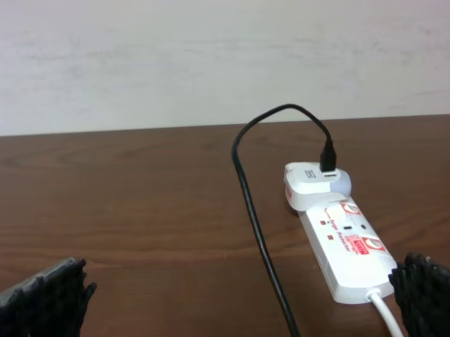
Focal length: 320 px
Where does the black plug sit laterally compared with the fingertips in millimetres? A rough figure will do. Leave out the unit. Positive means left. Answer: -103
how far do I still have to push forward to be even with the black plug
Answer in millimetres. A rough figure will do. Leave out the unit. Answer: 255
